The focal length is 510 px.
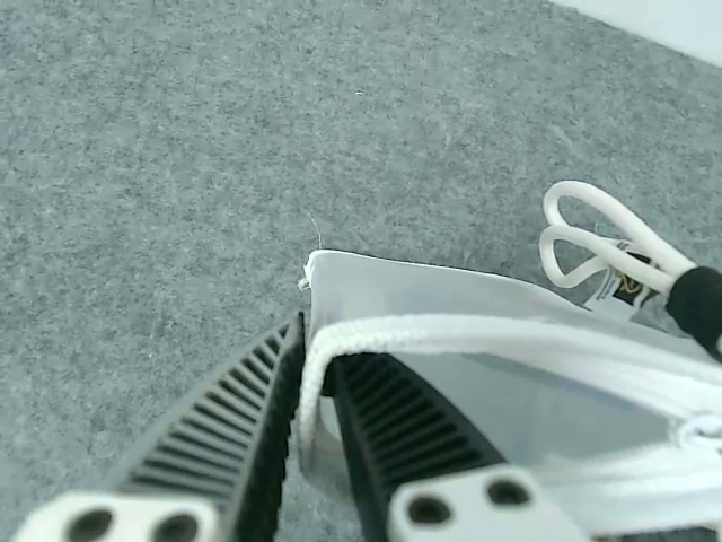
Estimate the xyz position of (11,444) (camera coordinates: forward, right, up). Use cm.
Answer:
(28.7, -19.8, -9.6)

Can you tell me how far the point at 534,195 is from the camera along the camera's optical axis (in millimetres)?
388

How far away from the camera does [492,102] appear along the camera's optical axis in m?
0.418

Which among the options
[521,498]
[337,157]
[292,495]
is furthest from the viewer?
[337,157]

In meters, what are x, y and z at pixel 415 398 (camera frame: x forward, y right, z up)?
(0.104, 0.011, -0.025)

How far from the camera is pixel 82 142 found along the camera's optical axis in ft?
1.174

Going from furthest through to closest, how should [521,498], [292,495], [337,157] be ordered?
[337,157]
[292,495]
[521,498]

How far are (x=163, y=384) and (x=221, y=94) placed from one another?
0.217 meters

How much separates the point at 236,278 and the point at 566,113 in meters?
0.301

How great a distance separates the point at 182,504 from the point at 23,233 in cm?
32.5

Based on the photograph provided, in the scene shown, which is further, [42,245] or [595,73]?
[595,73]

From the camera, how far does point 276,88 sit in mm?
394

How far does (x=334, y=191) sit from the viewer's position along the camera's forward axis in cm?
36.7

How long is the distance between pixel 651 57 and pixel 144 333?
0.483 meters

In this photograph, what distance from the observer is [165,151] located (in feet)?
1.190

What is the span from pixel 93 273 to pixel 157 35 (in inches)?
7.87

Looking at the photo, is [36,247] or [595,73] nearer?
[36,247]

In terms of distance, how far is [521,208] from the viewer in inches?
15.04

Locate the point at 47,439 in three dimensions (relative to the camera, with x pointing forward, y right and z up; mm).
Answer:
(291, -179, -94)

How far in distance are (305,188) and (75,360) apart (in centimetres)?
18.3

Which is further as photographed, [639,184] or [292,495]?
[639,184]

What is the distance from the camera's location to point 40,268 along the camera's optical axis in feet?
1.058

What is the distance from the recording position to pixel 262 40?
410 mm
